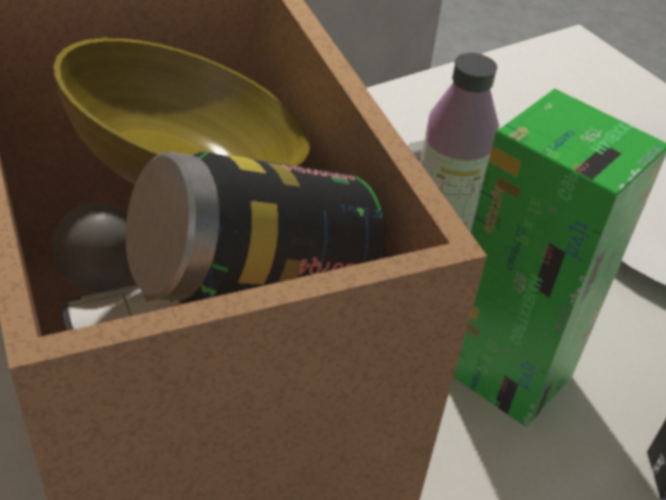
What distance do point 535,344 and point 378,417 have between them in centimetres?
14.5

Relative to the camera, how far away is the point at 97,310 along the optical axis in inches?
21.22

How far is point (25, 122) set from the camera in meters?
0.59

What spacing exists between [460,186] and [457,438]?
18.9 centimetres

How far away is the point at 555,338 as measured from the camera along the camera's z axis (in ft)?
1.75

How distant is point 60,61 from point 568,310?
0.32 metres

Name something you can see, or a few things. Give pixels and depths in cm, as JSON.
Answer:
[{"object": "bottle", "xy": [463, 135], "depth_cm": 63.5}, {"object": "box", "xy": [550, 245], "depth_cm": 50.1}, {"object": "jar", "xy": [244, 225], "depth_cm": 38.2}, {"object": "bowl", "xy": [169, 107], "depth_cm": 55.7}]

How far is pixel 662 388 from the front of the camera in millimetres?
628

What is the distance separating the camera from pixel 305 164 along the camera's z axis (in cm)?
56.3

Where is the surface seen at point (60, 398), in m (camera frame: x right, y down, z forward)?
(-0.106, 0.058, 0.348)

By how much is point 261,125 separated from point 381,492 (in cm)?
23.2

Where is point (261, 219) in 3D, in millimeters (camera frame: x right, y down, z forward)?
(-31, -13, 387)

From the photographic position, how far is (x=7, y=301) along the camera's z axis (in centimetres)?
35.0

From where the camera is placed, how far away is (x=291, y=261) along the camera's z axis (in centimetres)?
39.9

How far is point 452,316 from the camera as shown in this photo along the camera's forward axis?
411mm
